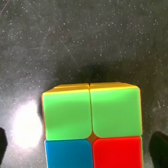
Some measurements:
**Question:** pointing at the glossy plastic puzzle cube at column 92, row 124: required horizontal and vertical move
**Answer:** 0.7 centimetres to the right, 1.9 centimetres up.

